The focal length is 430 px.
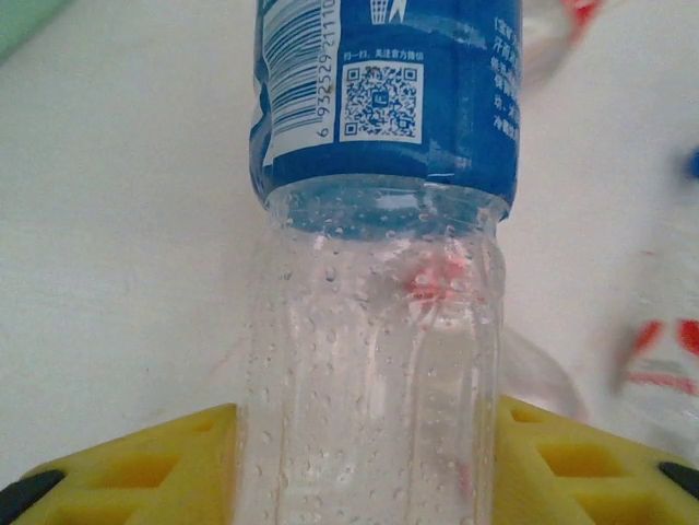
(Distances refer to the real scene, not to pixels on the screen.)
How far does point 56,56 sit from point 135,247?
0.088 m

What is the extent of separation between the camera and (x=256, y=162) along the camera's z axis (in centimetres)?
7.8

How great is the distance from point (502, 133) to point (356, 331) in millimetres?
42

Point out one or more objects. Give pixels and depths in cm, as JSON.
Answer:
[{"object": "blue-labelled bottle", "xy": [382, 98], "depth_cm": 6.7}]

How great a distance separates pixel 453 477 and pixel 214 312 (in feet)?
0.468

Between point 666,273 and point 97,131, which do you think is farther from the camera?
point 666,273

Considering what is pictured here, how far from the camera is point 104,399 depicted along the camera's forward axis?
0.169 m

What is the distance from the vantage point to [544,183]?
0.256 m

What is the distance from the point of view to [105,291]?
0.572 ft

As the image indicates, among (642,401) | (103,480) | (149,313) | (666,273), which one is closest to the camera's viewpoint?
(103,480)

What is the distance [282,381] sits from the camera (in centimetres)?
6.8

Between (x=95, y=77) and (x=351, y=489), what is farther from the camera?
(x=95, y=77)

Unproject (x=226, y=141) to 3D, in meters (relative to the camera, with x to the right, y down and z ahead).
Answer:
(-0.057, -0.056, 0.199)

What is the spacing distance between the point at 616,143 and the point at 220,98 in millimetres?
251

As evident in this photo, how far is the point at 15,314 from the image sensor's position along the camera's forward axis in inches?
6.43

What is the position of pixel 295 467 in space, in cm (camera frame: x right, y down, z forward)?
(-0.8, 3.1, 6.5)

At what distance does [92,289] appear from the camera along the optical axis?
17.3cm

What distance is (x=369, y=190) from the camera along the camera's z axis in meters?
0.068
